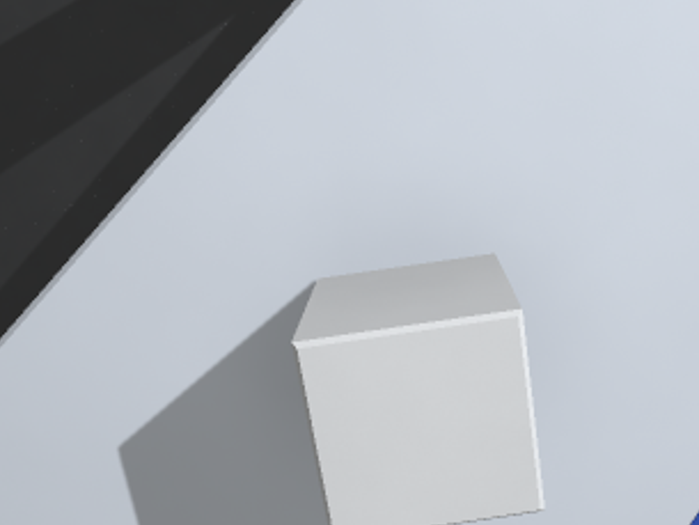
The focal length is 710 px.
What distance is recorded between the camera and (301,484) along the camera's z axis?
9.42 inches

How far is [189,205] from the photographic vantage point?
0.217 m

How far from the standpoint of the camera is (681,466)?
22.8cm

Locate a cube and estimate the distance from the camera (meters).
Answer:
(418, 397), 0.169 meters

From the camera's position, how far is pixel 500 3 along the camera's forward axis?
19.4 cm

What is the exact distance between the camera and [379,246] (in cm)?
21.6

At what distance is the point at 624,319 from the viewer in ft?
0.709
